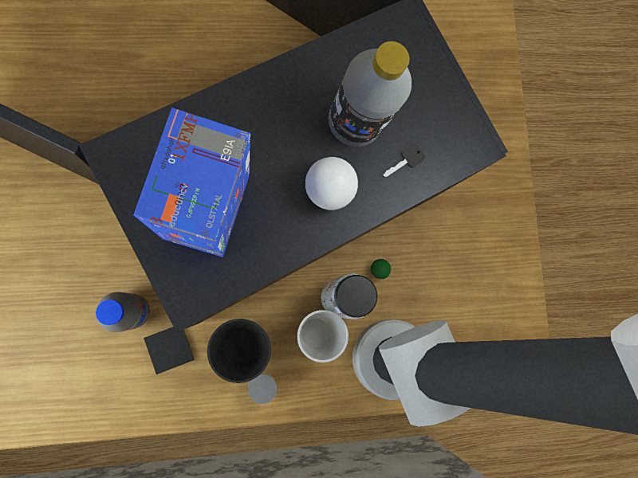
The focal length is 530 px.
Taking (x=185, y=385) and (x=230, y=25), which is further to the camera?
(x=230, y=25)

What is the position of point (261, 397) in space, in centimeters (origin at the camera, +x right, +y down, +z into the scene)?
(-8.0, 21.9, 73.1)

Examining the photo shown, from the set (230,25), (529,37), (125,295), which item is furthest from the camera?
(529,37)

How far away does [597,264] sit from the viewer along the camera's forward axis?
5.312 ft

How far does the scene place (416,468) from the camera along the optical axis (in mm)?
1194

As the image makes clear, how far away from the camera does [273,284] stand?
0.79 m

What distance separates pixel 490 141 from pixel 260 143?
0.27m

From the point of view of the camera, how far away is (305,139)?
0.60 meters

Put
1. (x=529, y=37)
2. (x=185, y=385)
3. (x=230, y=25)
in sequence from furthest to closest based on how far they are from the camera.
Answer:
(x=529, y=37) → (x=230, y=25) → (x=185, y=385)

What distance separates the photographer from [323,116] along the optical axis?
60.7 centimetres

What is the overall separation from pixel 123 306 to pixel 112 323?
2.7 centimetres

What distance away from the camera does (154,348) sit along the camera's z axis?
0.75m

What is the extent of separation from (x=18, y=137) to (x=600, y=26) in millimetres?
1775

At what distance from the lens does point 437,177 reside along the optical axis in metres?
0.62

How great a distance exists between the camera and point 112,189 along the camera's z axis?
564 millimetres

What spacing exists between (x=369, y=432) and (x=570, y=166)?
3.334 ft

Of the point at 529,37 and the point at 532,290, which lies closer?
the point at 532,290

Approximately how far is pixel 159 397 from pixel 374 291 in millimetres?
343

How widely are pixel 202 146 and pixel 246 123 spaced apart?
0.572 feet

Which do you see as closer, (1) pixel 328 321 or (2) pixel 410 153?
(2) pixel 410 153

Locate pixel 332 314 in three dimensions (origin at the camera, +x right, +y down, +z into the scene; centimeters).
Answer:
(1.8, 10.2, 71.5)

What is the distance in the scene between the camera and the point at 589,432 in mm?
1548

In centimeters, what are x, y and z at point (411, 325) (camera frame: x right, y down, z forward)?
(13.7, 12.8, 78.0)
